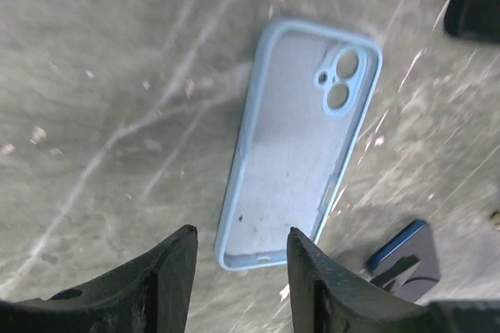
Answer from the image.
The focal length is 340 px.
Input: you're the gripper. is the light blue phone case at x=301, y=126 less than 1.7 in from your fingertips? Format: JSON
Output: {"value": false}
